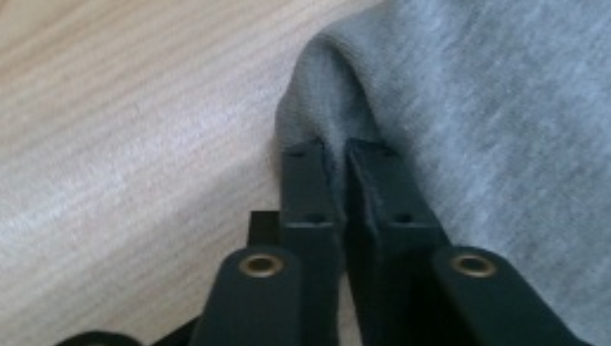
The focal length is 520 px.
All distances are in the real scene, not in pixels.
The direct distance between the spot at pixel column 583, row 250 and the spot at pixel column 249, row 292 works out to 2.6 inches.
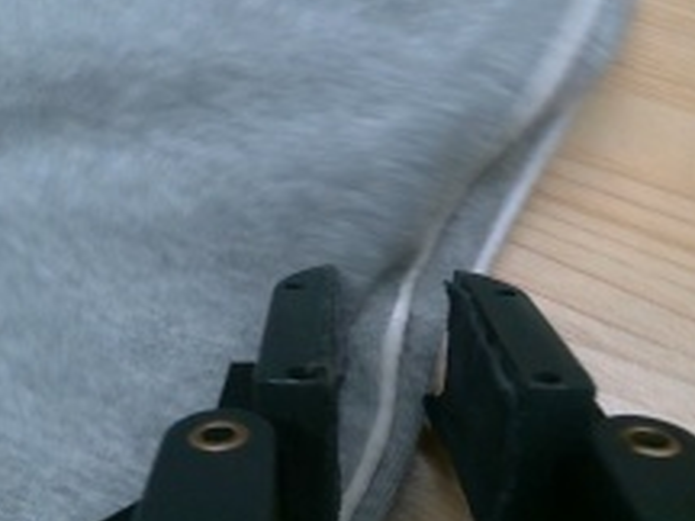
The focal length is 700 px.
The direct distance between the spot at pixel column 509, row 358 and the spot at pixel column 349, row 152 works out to 1.9 inches.
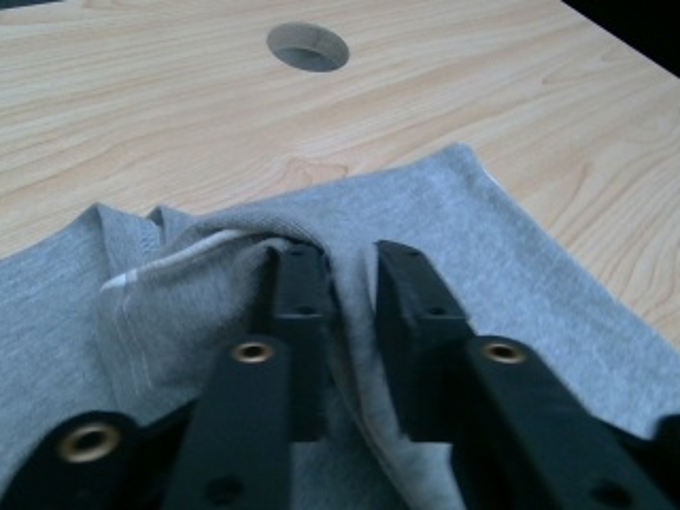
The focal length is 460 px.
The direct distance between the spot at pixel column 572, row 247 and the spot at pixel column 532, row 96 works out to 4.7 inches.
